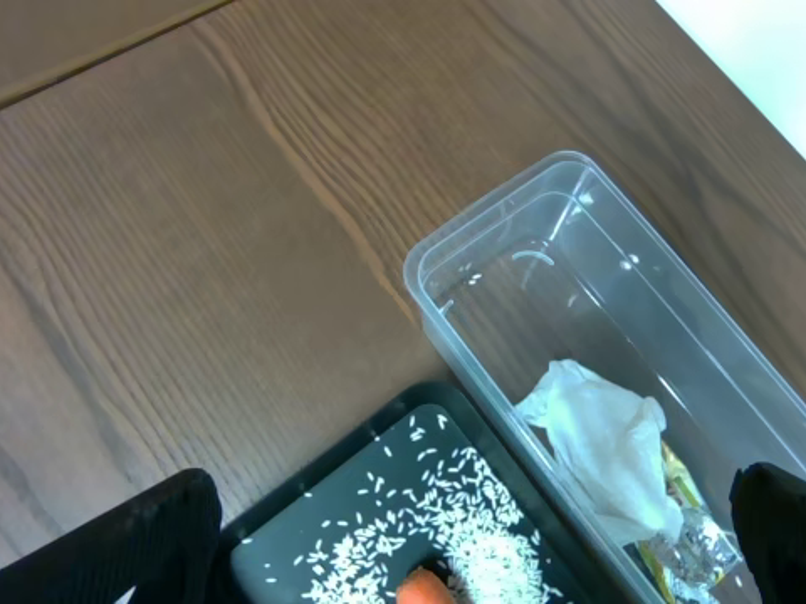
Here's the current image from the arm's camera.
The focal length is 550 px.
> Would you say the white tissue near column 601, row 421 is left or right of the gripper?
right
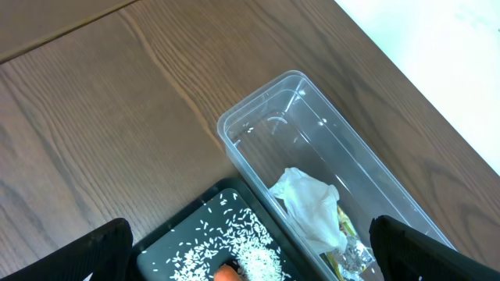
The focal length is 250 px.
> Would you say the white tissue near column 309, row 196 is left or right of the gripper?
right
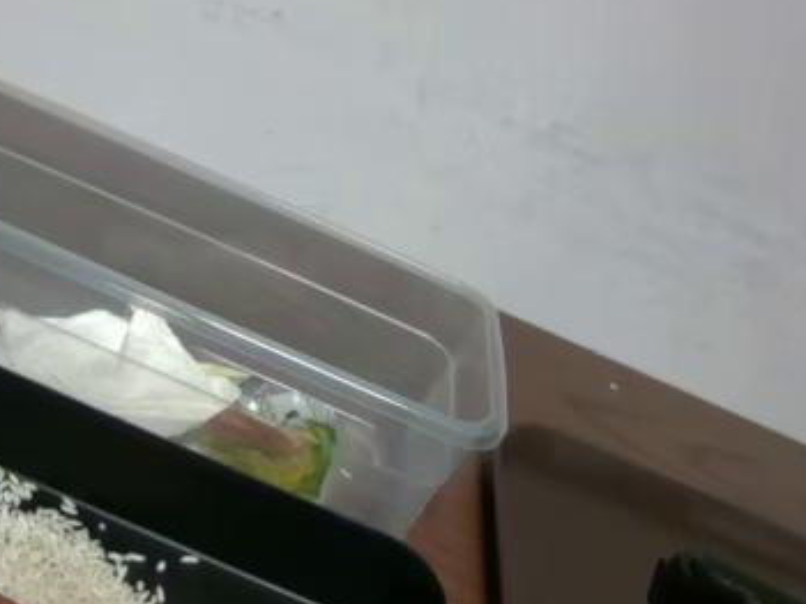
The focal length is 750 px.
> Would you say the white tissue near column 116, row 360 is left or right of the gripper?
left
